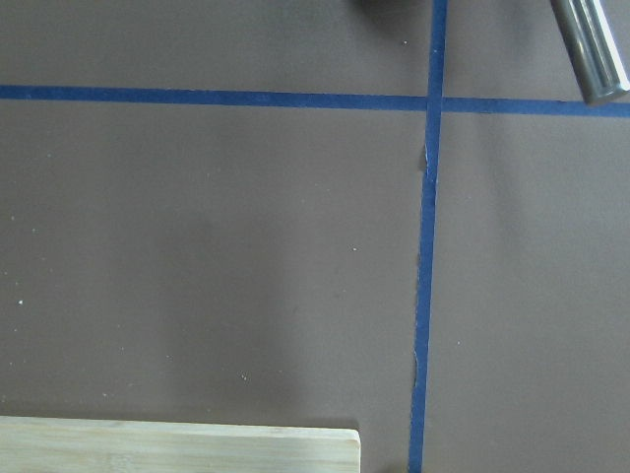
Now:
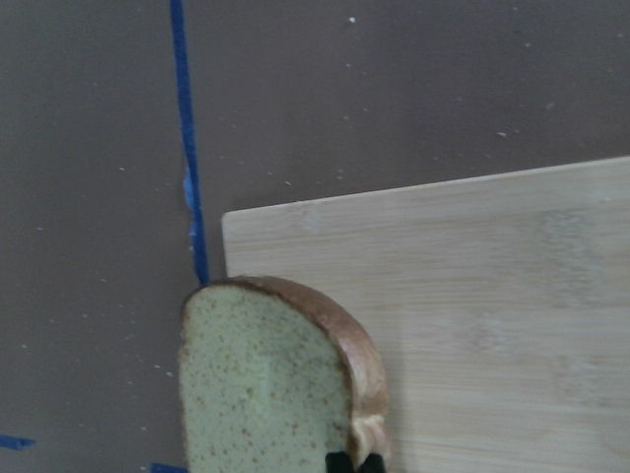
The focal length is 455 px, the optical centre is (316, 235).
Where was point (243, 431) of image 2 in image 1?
out of view
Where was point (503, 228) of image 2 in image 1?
[90, 458]
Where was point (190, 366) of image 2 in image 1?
out of view
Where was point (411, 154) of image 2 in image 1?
[51, 394]
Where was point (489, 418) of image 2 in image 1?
out of view
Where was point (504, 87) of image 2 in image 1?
[108, 366]
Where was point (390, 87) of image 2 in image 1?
[41, 348]
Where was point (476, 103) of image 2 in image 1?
[92, 372]
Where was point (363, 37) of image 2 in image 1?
[26, 312]
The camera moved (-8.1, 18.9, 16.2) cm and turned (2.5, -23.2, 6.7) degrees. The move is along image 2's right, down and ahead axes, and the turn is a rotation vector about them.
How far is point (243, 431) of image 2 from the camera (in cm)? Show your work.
Match in image 1: out of view, so can't triangulate
Depth by eye ≈ 16.8 cm
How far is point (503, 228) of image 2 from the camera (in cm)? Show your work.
Match in image 1: (90, 458)
Lens distortion: small
Corrected for the turn = (90, 458) rotated by (-2.5, 23.2, -6.7) degrees = (313, 473)
Shift in y = 473 − 228 = 245 px
Pixels from centre = 473 − 235 = 238 px
Depth = (focal length × move down − pixels from centre × move ahead) ÷ shift = (455 × 18.9 − 238 × 16.2) ÷ 245 = (8599.5 − 3855.6) ÷ 245 = 4743.9 ÷ 245 = 19.4 cm
